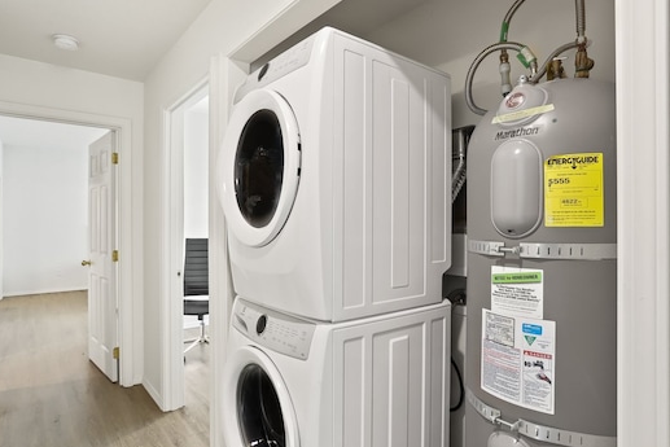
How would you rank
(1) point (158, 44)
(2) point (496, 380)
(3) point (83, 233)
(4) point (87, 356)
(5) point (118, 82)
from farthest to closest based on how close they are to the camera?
1. (3) point (83, 233)
2. (4) point (87, 356)
3. (5) point (118, 82)
4. (1) point (158, 44)
5. (2) point (496, 380)

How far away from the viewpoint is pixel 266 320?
140cm

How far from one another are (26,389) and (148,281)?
1.24 meters

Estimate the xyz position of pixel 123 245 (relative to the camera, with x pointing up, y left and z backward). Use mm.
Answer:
(-168, 1640, -3126)

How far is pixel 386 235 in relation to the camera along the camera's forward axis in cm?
133

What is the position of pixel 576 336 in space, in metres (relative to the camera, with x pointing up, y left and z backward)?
(-0.27, -0.57, -0.98)

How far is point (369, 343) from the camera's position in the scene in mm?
1277

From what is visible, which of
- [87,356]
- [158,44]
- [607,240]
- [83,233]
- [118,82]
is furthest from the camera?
[83,233]

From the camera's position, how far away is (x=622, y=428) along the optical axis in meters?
0.65

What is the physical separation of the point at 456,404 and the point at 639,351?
1268 mm

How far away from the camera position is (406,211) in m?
1.40

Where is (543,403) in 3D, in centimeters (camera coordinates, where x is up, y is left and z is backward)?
(-45, -52, -103)

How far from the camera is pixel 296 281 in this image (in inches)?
48.5

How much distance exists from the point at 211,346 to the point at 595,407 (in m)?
1.63

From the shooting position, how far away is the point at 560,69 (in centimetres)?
120

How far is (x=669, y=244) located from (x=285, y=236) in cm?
92

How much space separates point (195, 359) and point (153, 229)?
1505mm

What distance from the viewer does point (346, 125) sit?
1211mm

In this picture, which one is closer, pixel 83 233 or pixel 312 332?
pixel 312 332

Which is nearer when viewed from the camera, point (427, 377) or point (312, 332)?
point (312, 332)

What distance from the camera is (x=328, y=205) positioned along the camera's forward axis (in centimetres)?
117

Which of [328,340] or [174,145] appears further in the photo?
[174,145]

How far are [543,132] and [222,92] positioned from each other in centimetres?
146
